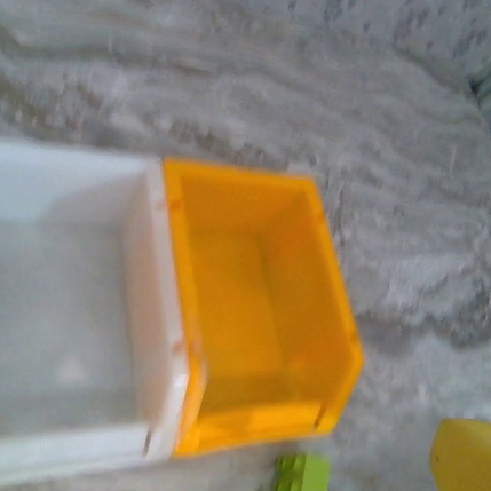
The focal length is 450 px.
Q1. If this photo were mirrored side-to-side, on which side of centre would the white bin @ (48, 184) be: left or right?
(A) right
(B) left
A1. A

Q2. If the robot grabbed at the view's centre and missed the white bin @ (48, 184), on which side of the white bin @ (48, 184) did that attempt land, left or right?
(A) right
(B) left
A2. A

